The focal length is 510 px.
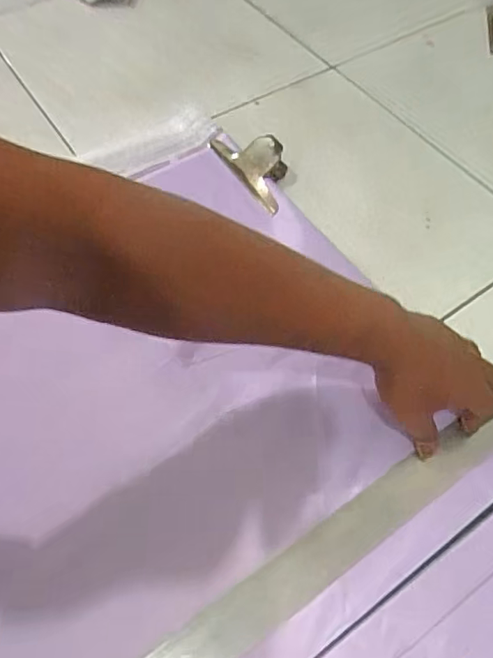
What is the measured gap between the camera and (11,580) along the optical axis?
0.40 metres

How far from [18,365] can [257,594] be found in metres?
0.27

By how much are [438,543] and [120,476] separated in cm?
26.0

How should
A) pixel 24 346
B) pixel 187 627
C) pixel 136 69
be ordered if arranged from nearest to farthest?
pixel 187 627, pixel 24 346, pixel 136 69

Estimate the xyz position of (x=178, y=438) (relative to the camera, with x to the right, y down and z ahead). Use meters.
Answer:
(-0.059, 0.093, 0.447)

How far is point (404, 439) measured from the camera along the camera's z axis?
455 mm

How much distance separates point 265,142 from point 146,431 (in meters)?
0.36

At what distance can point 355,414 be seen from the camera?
46.2 centimetres

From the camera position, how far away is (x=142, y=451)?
442mm

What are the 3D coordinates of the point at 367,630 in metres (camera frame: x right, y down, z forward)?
(0.087, 0.216, 0.381)

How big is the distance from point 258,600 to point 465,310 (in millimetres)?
339

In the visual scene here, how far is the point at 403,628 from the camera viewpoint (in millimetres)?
382

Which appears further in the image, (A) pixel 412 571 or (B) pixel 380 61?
(B) pixel 380 61

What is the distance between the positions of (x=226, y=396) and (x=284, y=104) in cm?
43.2

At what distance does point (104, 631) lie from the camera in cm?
38.4

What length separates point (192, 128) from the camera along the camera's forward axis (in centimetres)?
63.3

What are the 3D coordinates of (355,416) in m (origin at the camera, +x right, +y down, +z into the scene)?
(0.098, 0.078, 0.462)

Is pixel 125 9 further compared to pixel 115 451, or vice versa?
pixel 125 9

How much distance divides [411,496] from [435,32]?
73.3 cm

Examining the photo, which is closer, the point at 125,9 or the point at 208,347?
the point at 208,347

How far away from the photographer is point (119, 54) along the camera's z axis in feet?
2.43

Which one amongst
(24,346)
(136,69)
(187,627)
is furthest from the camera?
(136,69)

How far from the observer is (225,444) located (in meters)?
0.45
